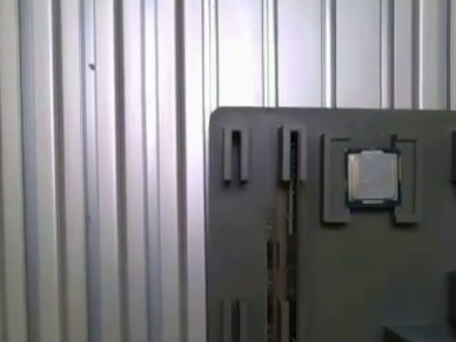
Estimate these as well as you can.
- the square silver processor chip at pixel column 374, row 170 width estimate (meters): 0.033
